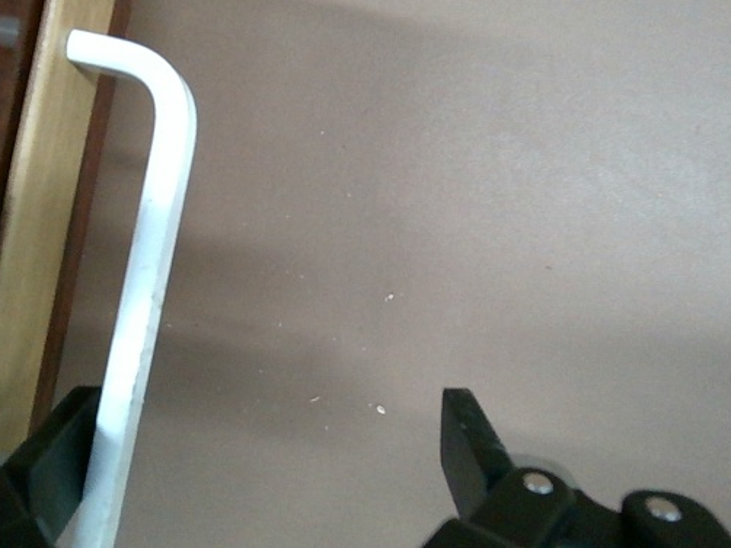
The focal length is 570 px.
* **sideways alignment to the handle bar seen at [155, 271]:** Left 2.5 cm.
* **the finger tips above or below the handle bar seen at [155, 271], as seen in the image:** Below.
